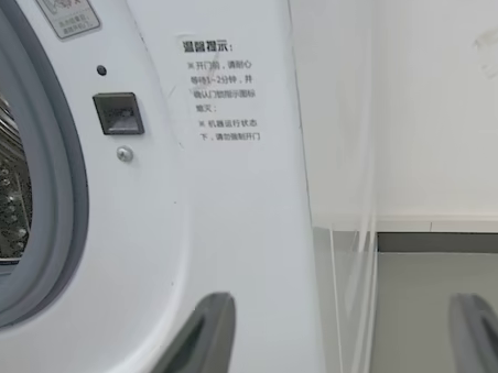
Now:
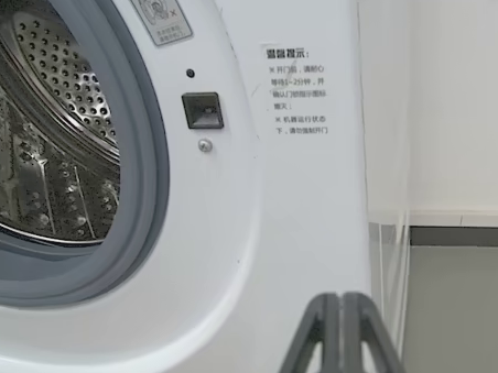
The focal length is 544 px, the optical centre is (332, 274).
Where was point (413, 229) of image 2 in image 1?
[380, 235]
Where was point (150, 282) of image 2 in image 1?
[77, 306]
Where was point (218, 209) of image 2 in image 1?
[146, 225]
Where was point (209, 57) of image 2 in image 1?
[121, 52]
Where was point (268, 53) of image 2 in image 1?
[185, 46]
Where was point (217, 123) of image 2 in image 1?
[136, 128]
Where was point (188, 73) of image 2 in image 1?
[99, 70]
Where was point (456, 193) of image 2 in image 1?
[425, 198]
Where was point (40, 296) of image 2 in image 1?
out of view
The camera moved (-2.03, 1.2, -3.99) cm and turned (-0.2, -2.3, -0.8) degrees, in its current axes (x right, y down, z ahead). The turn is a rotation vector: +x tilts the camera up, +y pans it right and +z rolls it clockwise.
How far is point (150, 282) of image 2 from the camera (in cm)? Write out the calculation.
Match in image 1: (77, 306)
Lens distortion: small
Without the rotation = (77, 306) rotated by (0.2, 2.3, 0.8) degrees = (103, 300)
Disparity in x = 103 - 150 = -47 px
Pixels from centre = 103 - 332 = -229 px
Depth = (focal length * move right - pixels from centre * move ahead) / disparity = (544 * (-2.03) - (-229) * (-3.99)) / (-47) = (-1104.32 - 913.71) / (-47) = -2018.03 / (-47) = 42.9 cm
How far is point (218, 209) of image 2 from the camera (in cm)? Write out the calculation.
Match in image 1: (146, 225)
Lens distortion: small
Without the rotation = (146, 225) rotated by (0.2, 2.3, 0.8) degrees = (171, 221)
Disparity in x = 171 - 218 = -47 px
Pixels from centre = 171 - 332 = -161 px
Depth = (focal length * move right - pixels from centre * move ahead) / disparity = (544 * (-2.03) - (-161) * (-3.99)) / (-47) = (-1104.32 - 642.39) / (-47) = -1746.71 / (-47) = 37.2 cm
